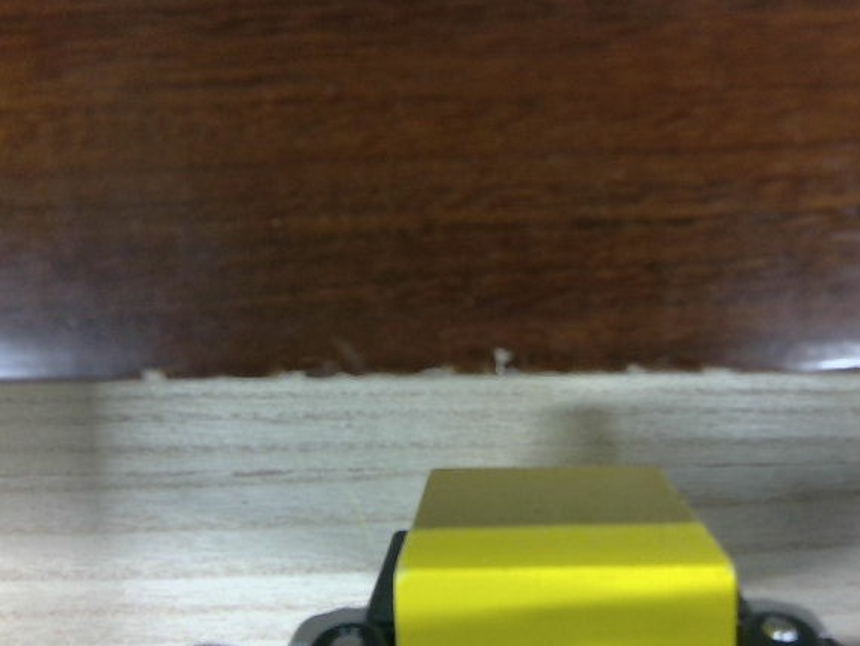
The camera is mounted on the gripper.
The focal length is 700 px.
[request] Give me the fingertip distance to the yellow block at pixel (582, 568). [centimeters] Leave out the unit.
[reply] 6.2
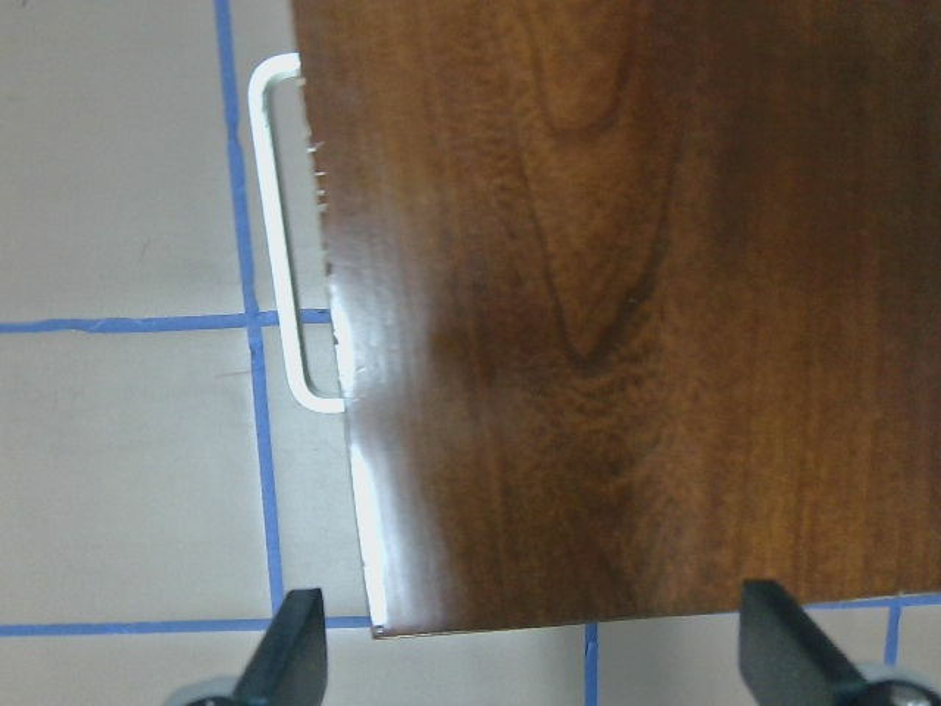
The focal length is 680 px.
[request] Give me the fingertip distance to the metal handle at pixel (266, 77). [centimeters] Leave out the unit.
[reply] 27.2
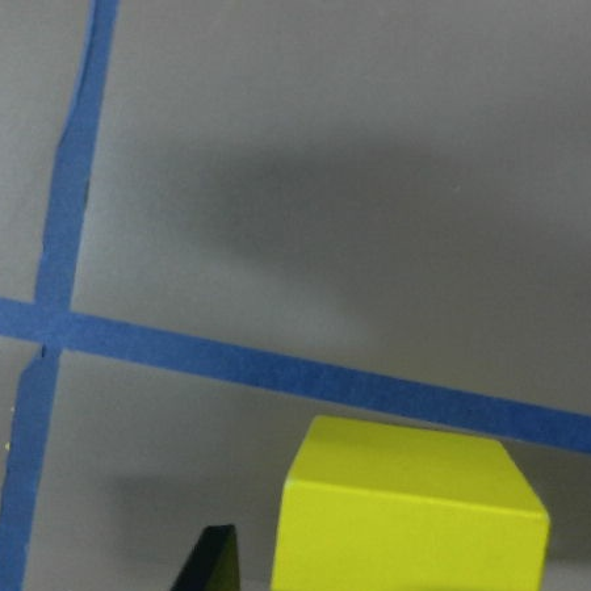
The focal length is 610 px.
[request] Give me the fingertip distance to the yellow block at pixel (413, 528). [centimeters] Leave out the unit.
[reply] 5.3
